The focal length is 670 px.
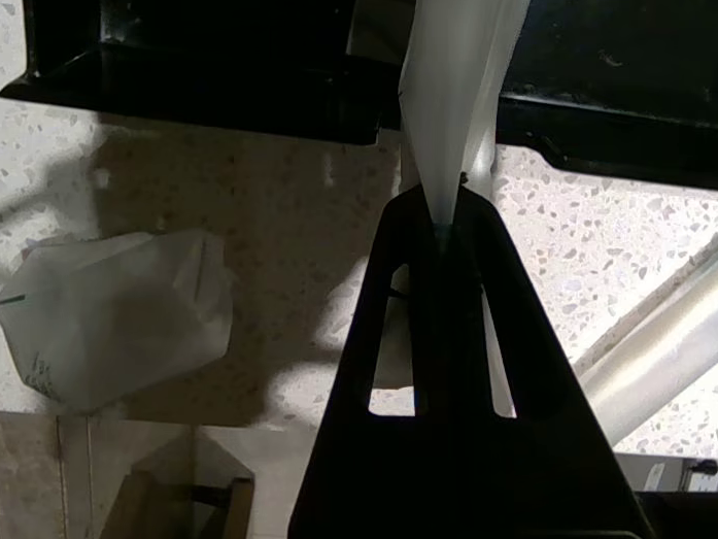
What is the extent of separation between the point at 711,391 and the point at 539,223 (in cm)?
10.1

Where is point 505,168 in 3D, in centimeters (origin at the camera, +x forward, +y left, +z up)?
(20.7, -4.6, 3.2)

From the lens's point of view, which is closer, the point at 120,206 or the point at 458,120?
the point at 458,120

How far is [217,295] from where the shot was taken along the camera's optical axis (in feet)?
0.688

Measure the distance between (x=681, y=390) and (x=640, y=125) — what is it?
0.100 meters

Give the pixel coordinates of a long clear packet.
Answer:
[468,18]

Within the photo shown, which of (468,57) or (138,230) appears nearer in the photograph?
(468,57)

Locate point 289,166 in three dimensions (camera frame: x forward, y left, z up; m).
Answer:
(0.206, 0.021, 0.032)

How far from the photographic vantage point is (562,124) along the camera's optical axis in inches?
7.00

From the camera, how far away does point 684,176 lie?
0.164 metres

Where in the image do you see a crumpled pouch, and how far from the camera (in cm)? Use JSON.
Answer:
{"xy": [120, 310], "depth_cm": 19.5}

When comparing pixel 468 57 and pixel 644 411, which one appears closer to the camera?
pixel 468 57

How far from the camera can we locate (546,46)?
184mm

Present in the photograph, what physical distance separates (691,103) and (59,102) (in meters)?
0.171

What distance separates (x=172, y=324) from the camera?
0.199m

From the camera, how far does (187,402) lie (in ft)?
0.801

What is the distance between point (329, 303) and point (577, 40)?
11.3cm

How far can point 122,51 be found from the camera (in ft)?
0.579

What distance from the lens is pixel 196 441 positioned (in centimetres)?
141.1
